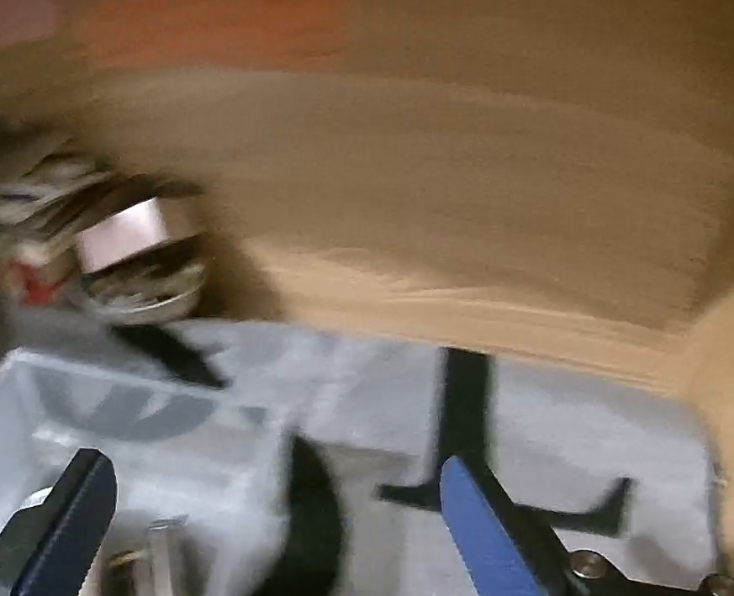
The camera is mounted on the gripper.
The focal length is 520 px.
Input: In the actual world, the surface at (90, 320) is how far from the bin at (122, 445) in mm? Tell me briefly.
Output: Close to 122 millimeters.
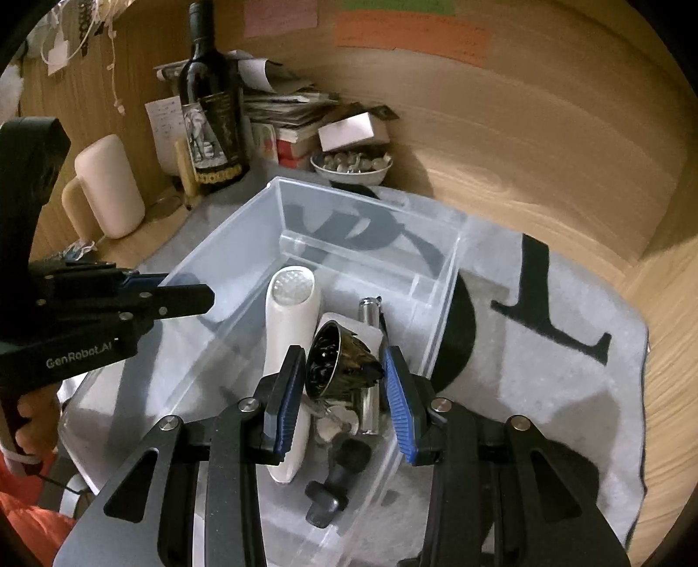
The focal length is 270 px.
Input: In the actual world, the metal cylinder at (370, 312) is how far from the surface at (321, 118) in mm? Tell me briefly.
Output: Close to 265 millimeters.
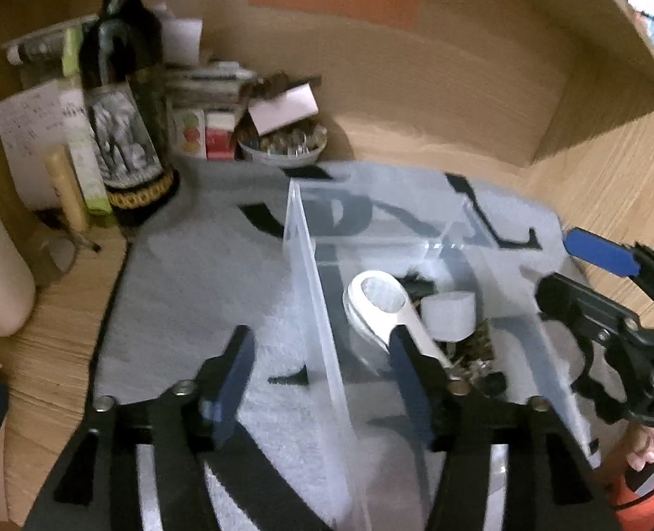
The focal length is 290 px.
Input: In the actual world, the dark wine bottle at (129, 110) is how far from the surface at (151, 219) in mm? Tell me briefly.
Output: Close to 98 millimeters.
